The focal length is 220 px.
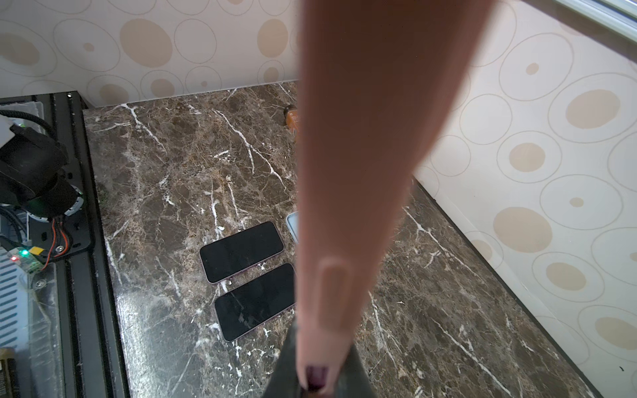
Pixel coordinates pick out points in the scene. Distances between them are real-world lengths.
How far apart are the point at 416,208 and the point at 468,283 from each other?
198mm

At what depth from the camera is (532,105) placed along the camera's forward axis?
43.2 centimetres

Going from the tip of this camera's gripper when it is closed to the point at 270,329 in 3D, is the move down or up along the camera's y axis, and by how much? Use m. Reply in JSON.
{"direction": "down", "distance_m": 0.160}

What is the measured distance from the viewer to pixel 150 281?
1.227ft

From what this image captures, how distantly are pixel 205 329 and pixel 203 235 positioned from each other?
154 millimetres

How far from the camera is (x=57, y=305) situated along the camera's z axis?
0.328m

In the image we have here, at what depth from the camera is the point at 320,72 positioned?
6.4 centimetres

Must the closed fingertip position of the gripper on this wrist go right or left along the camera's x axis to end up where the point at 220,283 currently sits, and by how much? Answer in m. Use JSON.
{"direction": "left", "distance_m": 0.173}

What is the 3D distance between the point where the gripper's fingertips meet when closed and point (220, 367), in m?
0.343

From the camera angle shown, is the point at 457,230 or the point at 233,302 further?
the point at 457,230

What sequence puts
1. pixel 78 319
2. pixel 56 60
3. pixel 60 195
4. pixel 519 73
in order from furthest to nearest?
pixel 56 60, pixel 519 73, pixel 60 195, pixel 78 319

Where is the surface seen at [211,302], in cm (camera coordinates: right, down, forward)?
(-18.2, 16.8, 37.8)

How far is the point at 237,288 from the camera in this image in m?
0.393

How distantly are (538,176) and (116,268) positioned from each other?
0.809m

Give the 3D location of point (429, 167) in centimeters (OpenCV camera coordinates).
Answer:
(32.5, -8.0, 65.6)

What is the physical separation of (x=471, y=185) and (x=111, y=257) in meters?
0.781

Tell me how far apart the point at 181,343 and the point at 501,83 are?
0.740 metres

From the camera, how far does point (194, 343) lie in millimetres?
345

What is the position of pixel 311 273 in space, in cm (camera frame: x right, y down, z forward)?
(-0.2, 2.5, 7.7)

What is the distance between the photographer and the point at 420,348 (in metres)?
0.419

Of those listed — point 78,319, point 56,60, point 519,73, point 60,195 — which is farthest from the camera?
point 56,60

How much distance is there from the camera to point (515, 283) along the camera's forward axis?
1.799ft

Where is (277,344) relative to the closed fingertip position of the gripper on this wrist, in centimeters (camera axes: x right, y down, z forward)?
(-6.7, 17.9, 27.5)

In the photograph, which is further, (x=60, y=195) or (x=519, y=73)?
(x=519, y=73)

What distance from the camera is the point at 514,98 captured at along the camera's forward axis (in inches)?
17.80

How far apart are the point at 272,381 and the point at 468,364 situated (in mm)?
533

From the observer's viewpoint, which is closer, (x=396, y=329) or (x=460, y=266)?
(x=396, y=329)
